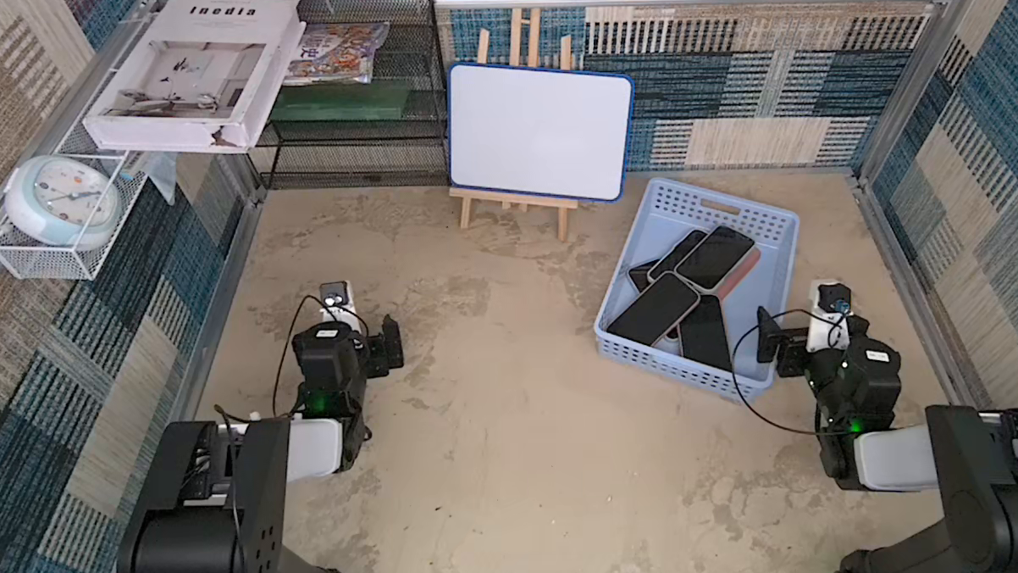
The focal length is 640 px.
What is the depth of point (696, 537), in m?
0.826
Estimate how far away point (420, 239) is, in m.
1.151
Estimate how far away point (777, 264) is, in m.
1.085
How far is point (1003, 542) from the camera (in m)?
0.446
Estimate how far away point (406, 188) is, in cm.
121.8
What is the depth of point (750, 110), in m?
1.170
